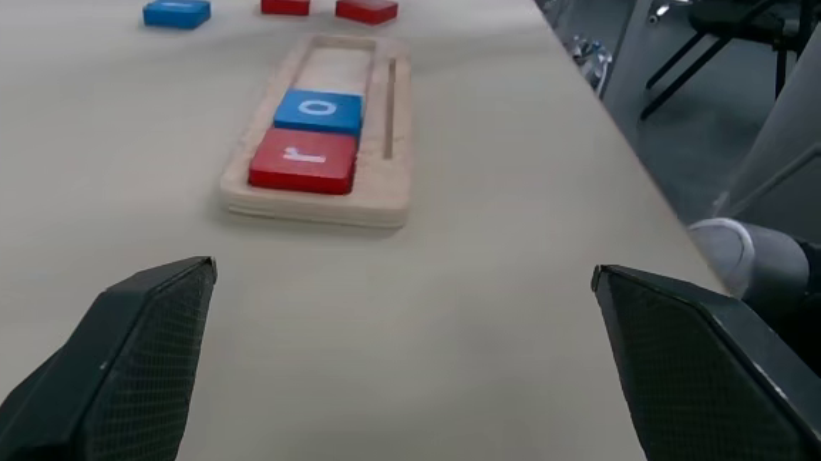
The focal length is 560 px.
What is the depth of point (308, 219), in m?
0.161
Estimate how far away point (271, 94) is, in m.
0.215
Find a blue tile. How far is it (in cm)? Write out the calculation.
Pixel: (306, 110)
Edge pixels: (279, 105), (360, 118)
Apparent size = √((360 - 279)² + (118 - 105)²) = 82 px
Actual size ≈ 2.9 cm
Depth = focal length × actual size / apparent size = 560 × 2.9 / 82 = 19.8 cm
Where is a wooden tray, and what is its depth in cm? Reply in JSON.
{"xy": [370, 67], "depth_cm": 25.3}
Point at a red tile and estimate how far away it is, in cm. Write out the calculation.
Pixel: (295, 160)
Edge pixels: (255, 156), (354, 166)
Apparent size = √((354 - 255)² + (166 - 156)²) = 100 px
Actual size ≈ 3.0 cm
Depth = focal length × actual size / apparent size = 560 × 3.0 / 100 = 16.8 cm
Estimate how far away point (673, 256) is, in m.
0.163
